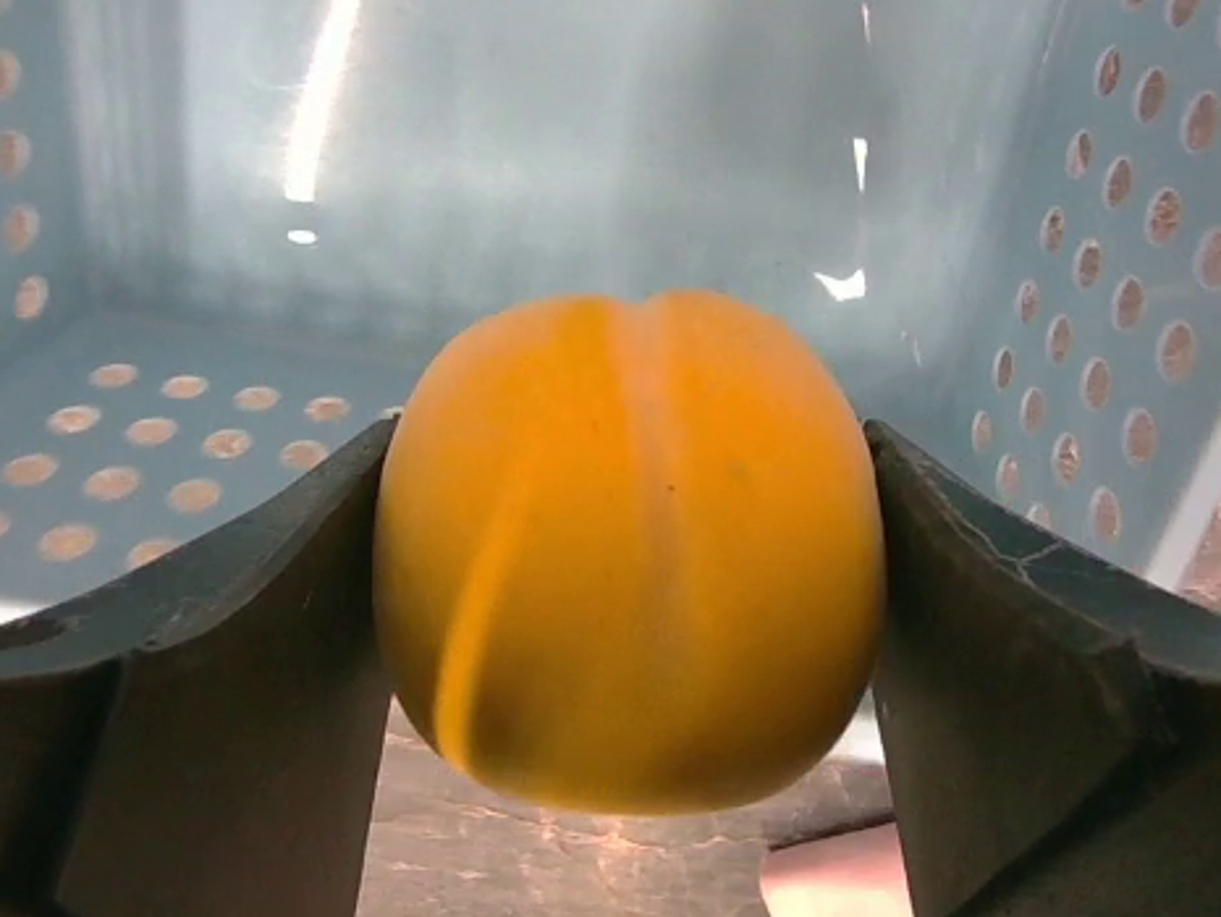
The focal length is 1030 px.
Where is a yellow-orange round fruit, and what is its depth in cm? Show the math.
Pixel: (630, 535)
Endpoints: (375, 554), (881, 554)
Size in the image = 881 - 375 = 506 px
Physical size ~ 5.5 cm
Depth = focal length * physical size / size in the image = 1030 * 5.5 / 506 = 11.2 cm
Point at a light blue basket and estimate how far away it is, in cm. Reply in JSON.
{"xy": [268, 32], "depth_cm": 19.3}
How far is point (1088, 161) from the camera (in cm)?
16.8
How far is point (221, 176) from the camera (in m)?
0.206
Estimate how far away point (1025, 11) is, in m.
0.186
